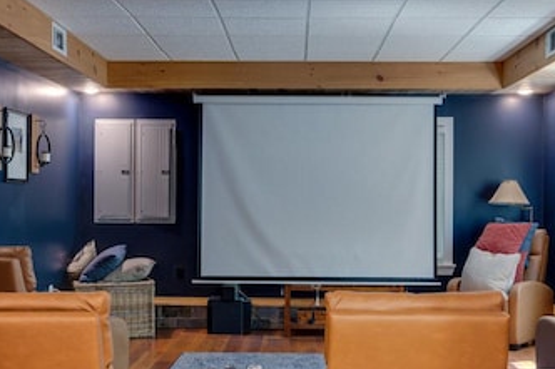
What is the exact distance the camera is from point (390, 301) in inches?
76.9

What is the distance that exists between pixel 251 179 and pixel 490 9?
300 centimetres

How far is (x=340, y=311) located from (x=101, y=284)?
16.3ft

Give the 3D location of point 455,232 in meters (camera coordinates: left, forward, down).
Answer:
(-1.84, 7.30, 0.50)

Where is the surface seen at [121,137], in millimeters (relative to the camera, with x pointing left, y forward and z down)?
(1603, 7331, -479)

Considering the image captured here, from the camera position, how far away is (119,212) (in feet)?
24.0

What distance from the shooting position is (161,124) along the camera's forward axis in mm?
7299

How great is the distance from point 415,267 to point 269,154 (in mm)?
1805

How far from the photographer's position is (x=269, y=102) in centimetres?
700

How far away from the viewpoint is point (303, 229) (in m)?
7.00

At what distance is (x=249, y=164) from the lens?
276 inches

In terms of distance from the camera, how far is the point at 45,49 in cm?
519

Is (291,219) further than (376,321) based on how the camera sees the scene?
Yes

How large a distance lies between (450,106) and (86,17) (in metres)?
3.87

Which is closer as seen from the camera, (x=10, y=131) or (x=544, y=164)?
(x=10, y=131)

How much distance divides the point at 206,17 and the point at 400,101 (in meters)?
2.52

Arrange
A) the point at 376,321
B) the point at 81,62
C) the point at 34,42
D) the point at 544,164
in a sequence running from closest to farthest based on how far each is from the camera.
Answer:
the point at 376,321 → the point at 34,42 → the point at 81,62 → the point at 544,164

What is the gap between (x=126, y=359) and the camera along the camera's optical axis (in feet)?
13.9

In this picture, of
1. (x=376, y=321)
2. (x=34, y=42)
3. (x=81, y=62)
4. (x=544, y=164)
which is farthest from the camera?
(x=544, y=164)

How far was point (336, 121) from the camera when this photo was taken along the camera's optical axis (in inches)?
276

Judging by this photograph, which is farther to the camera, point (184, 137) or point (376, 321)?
point (184, 137)

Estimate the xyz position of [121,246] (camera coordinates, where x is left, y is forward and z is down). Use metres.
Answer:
(1.54, 7.04, 0.61)

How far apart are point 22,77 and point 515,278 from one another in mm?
4606
